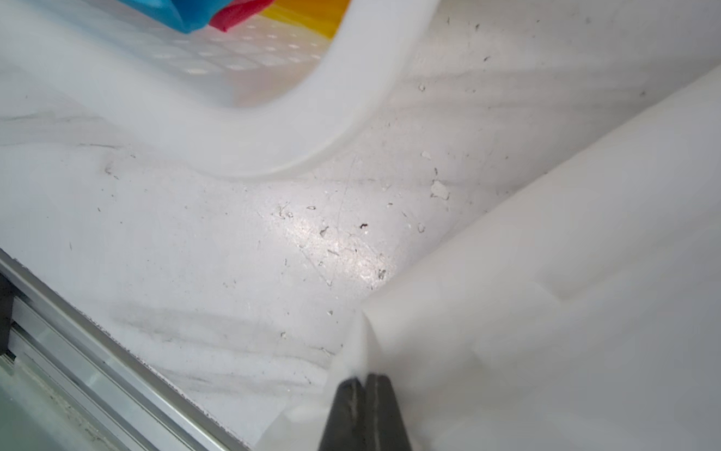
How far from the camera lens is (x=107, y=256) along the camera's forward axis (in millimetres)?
251

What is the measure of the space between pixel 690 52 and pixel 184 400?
306 millimetres

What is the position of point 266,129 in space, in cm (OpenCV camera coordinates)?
(-1.9, -1.9, 7.4)

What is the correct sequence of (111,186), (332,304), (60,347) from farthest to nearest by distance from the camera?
(60,347), (111,186), (332,304)

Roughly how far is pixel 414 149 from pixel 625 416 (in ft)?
0.435

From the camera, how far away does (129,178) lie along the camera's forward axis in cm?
23.0

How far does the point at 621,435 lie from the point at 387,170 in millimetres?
140

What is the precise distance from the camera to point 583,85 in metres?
0.133

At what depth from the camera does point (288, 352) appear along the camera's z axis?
0.686ft

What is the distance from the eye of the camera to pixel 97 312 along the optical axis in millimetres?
266

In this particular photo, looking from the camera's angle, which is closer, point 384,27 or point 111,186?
point 384,27

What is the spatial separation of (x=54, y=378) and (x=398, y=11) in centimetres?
37.5

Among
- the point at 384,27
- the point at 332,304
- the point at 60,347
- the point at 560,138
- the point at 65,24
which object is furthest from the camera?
the point at 60,347

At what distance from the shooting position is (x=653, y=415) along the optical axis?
0.149 m

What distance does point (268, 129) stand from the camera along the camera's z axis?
0.074m

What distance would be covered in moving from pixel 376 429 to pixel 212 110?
0.231ft

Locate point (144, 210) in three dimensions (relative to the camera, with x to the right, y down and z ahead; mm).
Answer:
(-134, -10, 230)

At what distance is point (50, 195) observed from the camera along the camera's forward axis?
0.262 m

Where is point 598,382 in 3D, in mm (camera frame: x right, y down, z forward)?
(98, 59, 154)

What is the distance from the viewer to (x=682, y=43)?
0.120m

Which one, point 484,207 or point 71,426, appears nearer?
point 484,207

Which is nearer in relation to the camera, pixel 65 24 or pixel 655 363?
pixel 65 24

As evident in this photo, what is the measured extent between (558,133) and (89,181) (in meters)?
0.278
